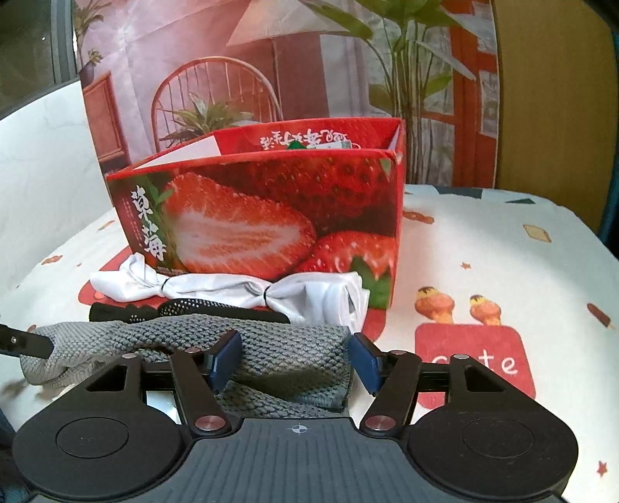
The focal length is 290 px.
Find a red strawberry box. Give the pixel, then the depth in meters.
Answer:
[271,216], 0.222 meters

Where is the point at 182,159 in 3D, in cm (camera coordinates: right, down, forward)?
(-16.8, -16.3, 37.9)

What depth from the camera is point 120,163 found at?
839mm

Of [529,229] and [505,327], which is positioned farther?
[529,229]

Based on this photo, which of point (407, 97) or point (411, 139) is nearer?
point (407, 97)

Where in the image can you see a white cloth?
(316,296)

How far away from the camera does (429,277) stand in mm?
266

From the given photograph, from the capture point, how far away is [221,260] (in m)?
0.270

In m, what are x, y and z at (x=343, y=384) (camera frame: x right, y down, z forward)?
(0.023, 0.056, 0.135)

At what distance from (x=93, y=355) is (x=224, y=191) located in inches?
6.19

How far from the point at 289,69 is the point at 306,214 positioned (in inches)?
21.29

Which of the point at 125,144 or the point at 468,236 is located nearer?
the point at 468,236

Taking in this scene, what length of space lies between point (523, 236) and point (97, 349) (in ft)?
1.544

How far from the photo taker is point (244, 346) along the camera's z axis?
13.3 centimetres

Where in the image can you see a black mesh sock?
[185,307]

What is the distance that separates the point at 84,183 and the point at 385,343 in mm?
1370

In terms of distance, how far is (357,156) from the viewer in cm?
17.2

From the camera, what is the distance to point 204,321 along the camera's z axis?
149 millimetres

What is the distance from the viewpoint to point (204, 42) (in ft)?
1.773

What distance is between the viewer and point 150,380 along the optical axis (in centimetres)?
8.1
